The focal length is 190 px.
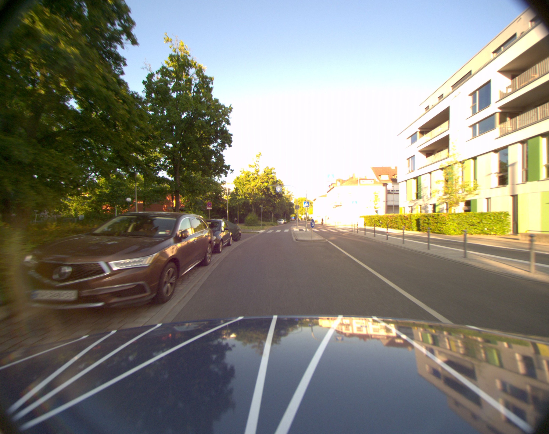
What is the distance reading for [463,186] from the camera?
60.8 feet

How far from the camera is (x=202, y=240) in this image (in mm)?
5707

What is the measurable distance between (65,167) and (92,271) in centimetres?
521

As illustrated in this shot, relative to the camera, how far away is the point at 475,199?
16932 millimetres

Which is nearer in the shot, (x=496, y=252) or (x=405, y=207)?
(x=496, y=252)

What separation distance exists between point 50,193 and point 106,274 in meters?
6.97

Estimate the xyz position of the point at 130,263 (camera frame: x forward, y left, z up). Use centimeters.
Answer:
(297, 224, -68)

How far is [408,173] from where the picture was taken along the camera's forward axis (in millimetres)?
26937

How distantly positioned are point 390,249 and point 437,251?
1996mm

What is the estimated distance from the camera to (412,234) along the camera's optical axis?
18.2 meters

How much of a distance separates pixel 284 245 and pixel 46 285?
33.1 feet

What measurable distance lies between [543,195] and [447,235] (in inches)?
213

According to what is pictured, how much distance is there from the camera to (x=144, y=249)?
3532mm

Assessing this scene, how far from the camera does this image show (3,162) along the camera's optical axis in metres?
4.05

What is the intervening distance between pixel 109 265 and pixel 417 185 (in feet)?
104

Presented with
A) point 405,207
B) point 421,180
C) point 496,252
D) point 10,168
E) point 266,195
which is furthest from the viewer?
point 266,195

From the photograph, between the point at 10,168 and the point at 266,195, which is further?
the point at 266,195

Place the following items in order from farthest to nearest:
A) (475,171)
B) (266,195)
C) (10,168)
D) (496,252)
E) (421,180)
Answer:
(266,195) > (421,180) > (475,171) > (496,252) > (10,168)

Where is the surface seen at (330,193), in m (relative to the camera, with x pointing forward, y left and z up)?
(54.28, -15.47, 7.21)

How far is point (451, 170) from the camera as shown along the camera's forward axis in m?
16.5

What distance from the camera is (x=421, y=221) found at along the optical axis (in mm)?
17827

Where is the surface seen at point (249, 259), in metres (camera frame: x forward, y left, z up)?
(7.71, 1.05, -1.62)

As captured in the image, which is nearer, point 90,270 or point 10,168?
point 90,270
